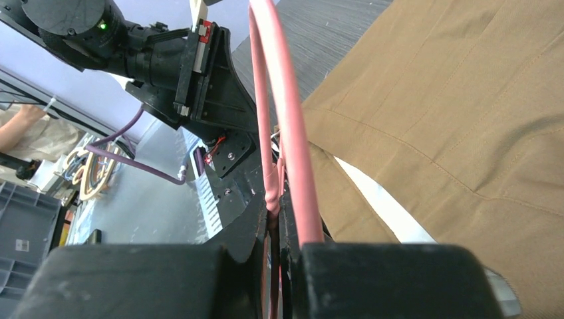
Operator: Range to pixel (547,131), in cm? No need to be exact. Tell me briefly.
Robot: The estimated depth of pixel (547,131) from the camera is 18 cm.
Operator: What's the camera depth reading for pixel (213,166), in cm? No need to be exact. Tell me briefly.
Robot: Pixel (213,166) has a depth from the camera of 43 cm.
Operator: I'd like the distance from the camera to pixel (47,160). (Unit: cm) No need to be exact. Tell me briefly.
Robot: In this image, the depth of pixel (47,160) is roughly 112 cm.
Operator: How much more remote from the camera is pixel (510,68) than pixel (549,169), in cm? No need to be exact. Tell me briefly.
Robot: In this image, pixel (510,68) is behind pixel (549,169) by roughly 4 cm.
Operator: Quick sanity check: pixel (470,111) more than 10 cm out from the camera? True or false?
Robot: true
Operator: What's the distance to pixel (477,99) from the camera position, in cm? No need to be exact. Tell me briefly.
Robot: In camera coordinates, pixel (477,99) has a depth of 21 cm.
